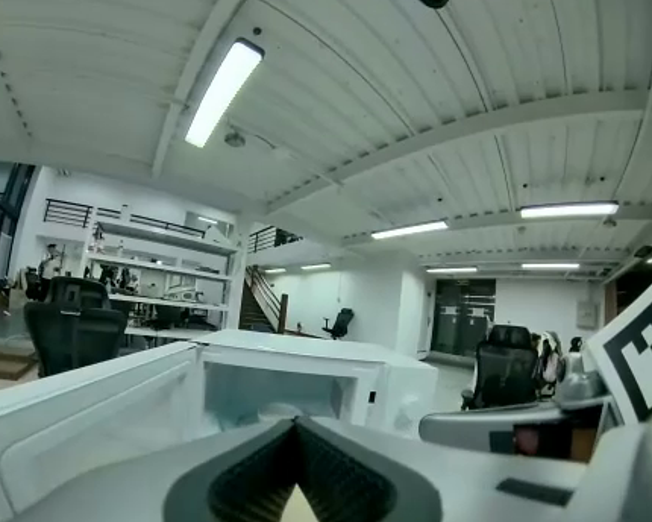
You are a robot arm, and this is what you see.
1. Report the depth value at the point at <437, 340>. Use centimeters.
approx. 526.7 centimeters
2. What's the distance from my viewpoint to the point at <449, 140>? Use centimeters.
approx. 199.7 centimeters
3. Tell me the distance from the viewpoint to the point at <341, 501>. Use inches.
approx. 2.1 inches
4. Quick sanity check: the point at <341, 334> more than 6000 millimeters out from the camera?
no
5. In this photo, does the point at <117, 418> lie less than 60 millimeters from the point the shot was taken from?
no
